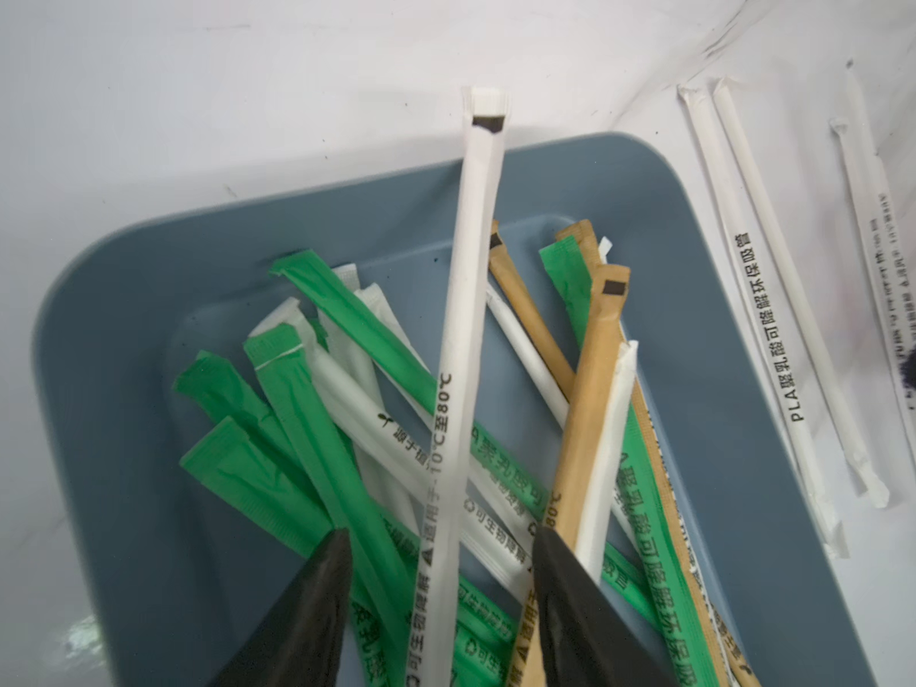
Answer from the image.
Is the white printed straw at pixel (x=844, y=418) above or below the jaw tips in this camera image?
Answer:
Above
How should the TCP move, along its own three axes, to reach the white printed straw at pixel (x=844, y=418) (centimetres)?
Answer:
21 centimetres right, 4 centimetres down and 10 centimetres forward
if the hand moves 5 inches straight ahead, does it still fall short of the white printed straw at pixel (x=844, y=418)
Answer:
No
